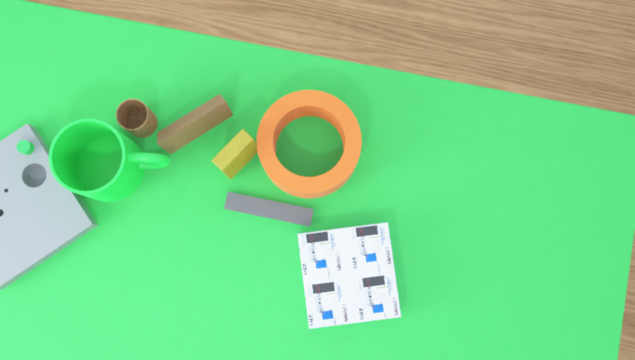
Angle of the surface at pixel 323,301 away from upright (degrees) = 90°
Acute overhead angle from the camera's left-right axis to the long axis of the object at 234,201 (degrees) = 12°
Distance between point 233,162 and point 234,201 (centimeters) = 6 centimeters
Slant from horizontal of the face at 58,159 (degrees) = 90°
